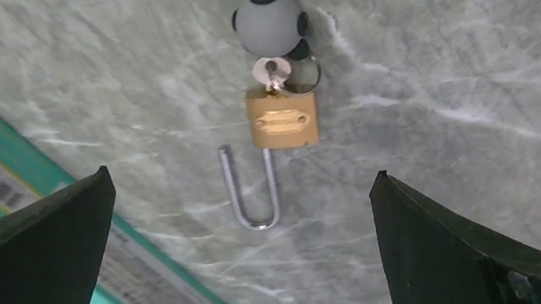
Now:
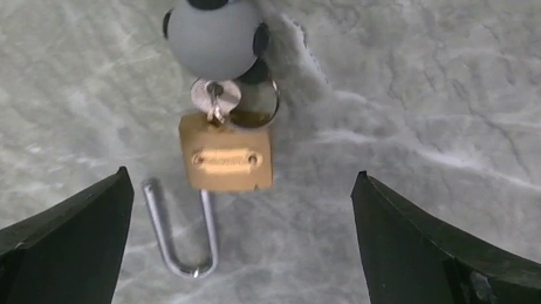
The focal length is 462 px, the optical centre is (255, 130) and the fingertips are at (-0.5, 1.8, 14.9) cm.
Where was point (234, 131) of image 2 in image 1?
[287, 96]
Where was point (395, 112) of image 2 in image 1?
[412, 77]
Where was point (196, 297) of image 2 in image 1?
[262, 250]
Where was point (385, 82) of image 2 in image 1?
[402, 54]
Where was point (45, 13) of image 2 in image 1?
[147, 20]
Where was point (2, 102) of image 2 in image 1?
[115, 90]
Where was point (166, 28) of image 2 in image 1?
[234, 22]
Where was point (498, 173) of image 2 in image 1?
[505, 125]
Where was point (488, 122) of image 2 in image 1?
[491, 81]
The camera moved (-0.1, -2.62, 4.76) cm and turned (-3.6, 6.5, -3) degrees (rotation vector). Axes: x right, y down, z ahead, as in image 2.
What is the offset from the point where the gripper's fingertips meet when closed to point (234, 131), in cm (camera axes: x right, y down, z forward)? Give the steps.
Match in image 1: (287, 96)
Lens distortion: small
Corrected for the turn = (287, 96) rotated by (3.6, -6.5, 3) degrees = (237, 67)
Shift in y = 67 − 131 = -64 px
Pixels from centre = 67 − 130 = -63 px
Depth = (focal length × move down − pixels from centre × move ahead) ÷ shift = (462 × (-2.62) − (-63) × 4.76) ÷ (-64) = (-1210.44 − (-299.88)) ÷ (-64) = -910.56 ÷ (-64) = 14.2 cm
Right of the camera = (x − centre x) × depth ÷ focal length = (234 − 255) × 14.2 ÷ 462 = -0.6 cm
Down from the camera = (y − centre y) × depth ÷ focal length = (131 − 130) × 14.2 ÷ 462 = 0.0 cm
From the fingertips = (right, down, depth) − fingertips = (-0.6, 0.0, 14.2) − (-0.5, 1.8, 14.9) = (-0.1, -1.8, -0.7) cm
Between the fingers? maybe
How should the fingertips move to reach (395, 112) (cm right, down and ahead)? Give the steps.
Match in image 1: (412, 77)
Lens distortion: small
Corrected for the turn = (412, 77) rotated by (3.6, -6.5, 3) degrees = (360, 56)
Shift in y = 56 − 112 = -56 px
Pixels from centre = 56 − 130 = -74 px
Depth = (focal length × move down − pixels from centre × move ahead) ÷ shift = (462 × (-2.62) − (-74) × 4.76) ÷ (-56) = (-1210.44 − (-352.24)) ÷ (-56) = -858.2 ÷ (-56) = 15.3 cm
Right of the camera = (x − centre x) × depth ÷ focal length = (395 − 255) × 15.3 ÷ 462 = 4.6 cm
Down from the camera = (y − centre y) × depth ÷ focal length = (112 − 130) × 15.3 ÷ 462 = -0.6 cm
From the fingertips = (right, down, depth) − fingertips = (4.6, -0.6, 15.3) − (-0.5, 1.8, 14.9) = (5.1, -2.4, 0.4) cm
Between the fingers? no
